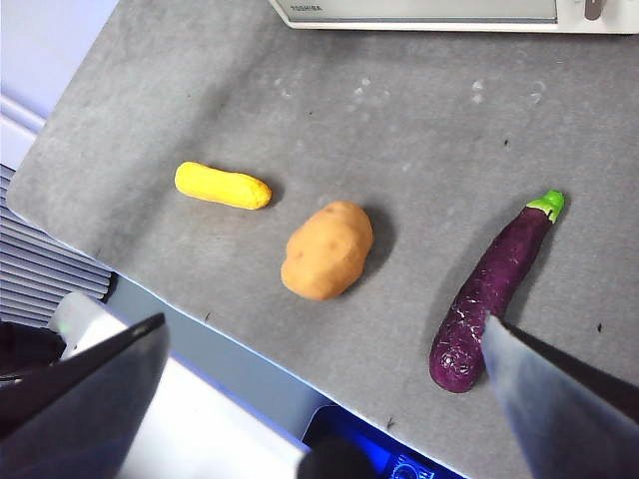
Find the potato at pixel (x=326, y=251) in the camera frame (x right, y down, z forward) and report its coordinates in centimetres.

(-0.1, 1.1, 36.3)

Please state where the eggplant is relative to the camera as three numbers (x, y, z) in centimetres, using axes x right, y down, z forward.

(8.7, 8.6, 30.7)

